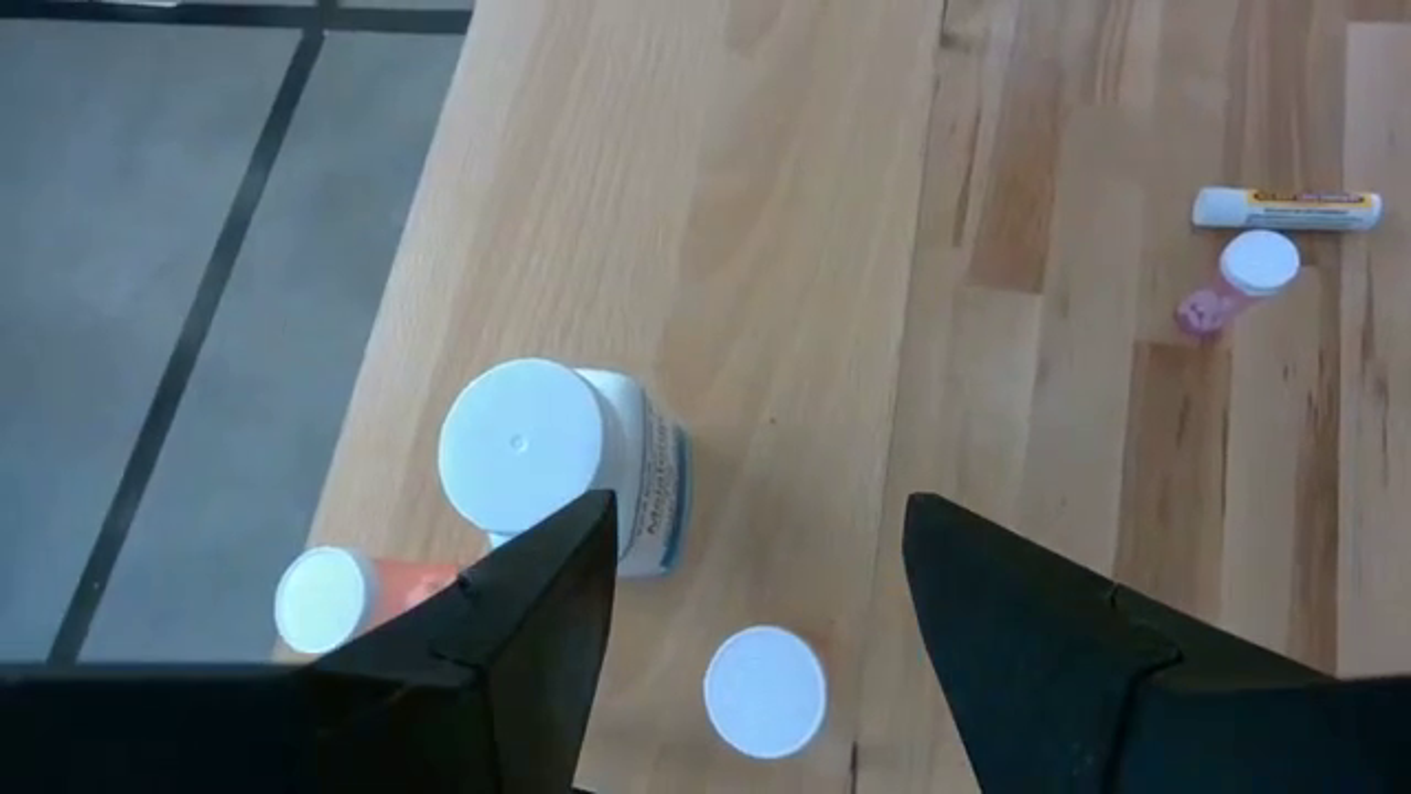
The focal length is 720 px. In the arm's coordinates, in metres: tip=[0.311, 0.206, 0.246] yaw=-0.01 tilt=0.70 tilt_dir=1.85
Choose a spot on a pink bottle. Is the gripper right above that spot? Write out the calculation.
Pink bottle: at (1262, 252)
Where the gripper would land: (832, 579)
Error right in the picture ~ 0.179 m
Error up in the picture ~ 0.134 m
Picture right, in the arm's axes = (cos(yaw), sin(yaw)) = (cos(-0.01), sin(-0.01)) = (1.000, -0.010)
Picture up, in the arm's axes = (-sin(yaw), cos(yaw)) = (0.010, 1.000)
Move = error right * picture right + error up * picture up = 0.179 * (1.000, -0.010) + 0.134 * (0.010, 1.000) = (0.180, 0.132) m
Target = tip + move = (0.311, 0.206) + (0.180, 0.132) = (0.491, 0.338) m
Length of the move = sqrt(0.180**2 + 0.132**2) = 0.223 m
Lined up (within 0.02 m)? 0.223 >= 0.02, so no
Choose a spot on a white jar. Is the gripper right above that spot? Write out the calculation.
White jar: at (556, 431)
Where the gripper would land: (832, 579)
Error right in the picture ~ -0.051 m
Error up in the picture ~ 0.025 m
Picture right, in the arm's axes = (cos(yaw), sin(yaw)) = (cos(-0.01), sin(-0.01)) = (1.000, -0.010)
Picture up, in the arm's axes = (-sin(yaw), cos(yaw)) = (0.010, 1.000)
Move = error right * picture right + error up * picture up = -0.051 * (1.000, -0.010) + 0.025 * (0.010, 1.000) = (-0.051, 0.026) m
Target = tip + move = (0.311, 0.206) + (-0.051, 0.026) = (0.260, 0.232) m
Length of the move = sqrt((-0.051)**2 + 0.026**2) = 0.057 m
Lined up (within 0.02 m)? 0.057 >= 0.02, so no
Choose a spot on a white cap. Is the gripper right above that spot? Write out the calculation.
White cap: at (766, 684)
Where the gripper would land: (832, 579)
Error right in the picture ~ -0.011 m
Error up in the picture ~ -0.026 m
Picture right, in the arm's axes = (cos(yaw), sin(yaw)) = (cos(-0.01), sin(-0.01)) = (1.000, -0.010)
Picture up, in the arm's axes = (-sin(yaw), cos(yaw)) = (0.010, 1.000)
Move = error right * picture right + error up * picture up = -0.011 * (1.000, -0.010) + (-0.026) * (0.010, 1.000) = (-0.011, -0.026) m
Target = tip + move = (0.311, 0.206) + (-0.011, -0.026) = (0.300, 0.180) m
Length of the move = sqrt((-0.011)**2 + (-0.026)**2) = 0.028 m
Lined up (within 0.02 m)? 0.028 >= 0.02, so no
